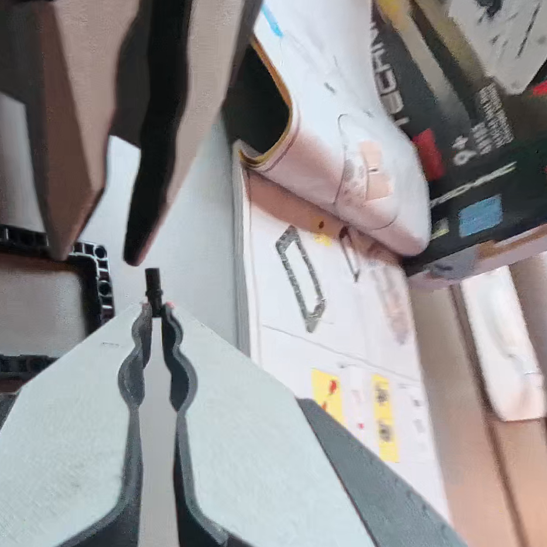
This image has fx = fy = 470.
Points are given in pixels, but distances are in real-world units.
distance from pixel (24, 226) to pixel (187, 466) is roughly 13.7 centimetres
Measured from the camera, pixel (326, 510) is 7.2 centimetres away.
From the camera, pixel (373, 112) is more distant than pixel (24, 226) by 24.4 centimetres.
